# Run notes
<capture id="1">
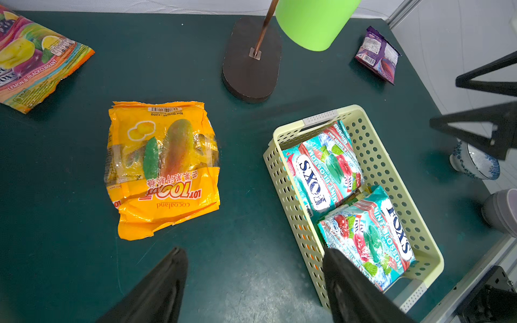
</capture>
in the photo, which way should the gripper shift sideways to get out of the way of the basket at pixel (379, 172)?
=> left
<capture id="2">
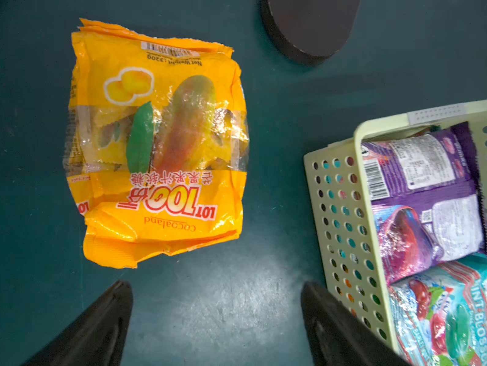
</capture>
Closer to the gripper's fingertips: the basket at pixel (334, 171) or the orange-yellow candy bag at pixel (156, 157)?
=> the orange-yellow candy bag
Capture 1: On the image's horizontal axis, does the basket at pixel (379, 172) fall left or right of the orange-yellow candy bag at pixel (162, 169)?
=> right
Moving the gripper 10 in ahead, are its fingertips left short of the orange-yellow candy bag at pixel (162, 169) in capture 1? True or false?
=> false
